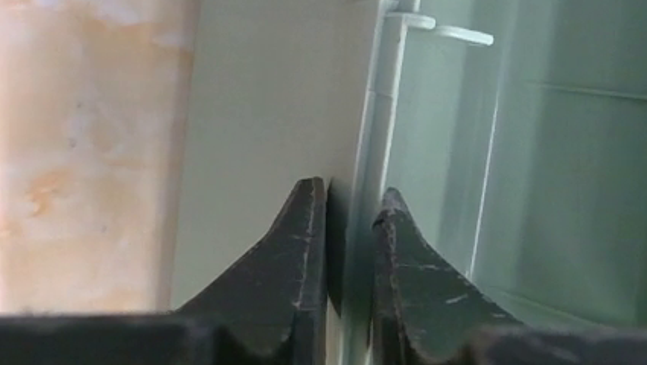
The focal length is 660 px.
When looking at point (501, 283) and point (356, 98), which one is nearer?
point (356, 98)

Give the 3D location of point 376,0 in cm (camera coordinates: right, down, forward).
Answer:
(1.0, -3.5, 12.3)

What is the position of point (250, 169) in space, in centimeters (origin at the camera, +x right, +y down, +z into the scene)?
(-2.0, -0.4, 18.5)

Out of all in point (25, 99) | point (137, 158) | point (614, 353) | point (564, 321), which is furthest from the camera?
point (564, 321)

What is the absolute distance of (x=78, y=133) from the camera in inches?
7.88

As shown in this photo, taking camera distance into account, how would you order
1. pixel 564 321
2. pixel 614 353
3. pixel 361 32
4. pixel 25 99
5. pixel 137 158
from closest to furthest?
pixel 614 353 → pixel 361 32 → pixel 25 99 → pixel 137 158 → pixel 564 321

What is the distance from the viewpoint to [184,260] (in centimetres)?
22.5

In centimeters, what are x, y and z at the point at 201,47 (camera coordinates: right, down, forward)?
(-3.8, -4.3, 20.6)

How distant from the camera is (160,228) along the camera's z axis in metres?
0.229

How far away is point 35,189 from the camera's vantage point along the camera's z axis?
0.639 ft

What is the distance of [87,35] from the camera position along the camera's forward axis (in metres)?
0.195

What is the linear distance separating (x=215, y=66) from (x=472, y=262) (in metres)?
0.130

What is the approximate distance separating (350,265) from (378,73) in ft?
0.138

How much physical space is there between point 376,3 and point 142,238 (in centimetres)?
13.4

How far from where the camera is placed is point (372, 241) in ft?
0.355

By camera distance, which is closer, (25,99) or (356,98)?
(356,98)

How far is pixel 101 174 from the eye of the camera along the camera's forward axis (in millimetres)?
209

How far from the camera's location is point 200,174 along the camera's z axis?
21.0 centimetres

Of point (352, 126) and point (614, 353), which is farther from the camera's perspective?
point (352, 126)

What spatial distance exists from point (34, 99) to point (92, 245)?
0.165 feet

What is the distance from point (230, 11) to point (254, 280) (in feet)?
0.386

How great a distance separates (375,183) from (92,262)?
0.401ft

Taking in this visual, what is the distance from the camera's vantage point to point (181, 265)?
0.227 metres
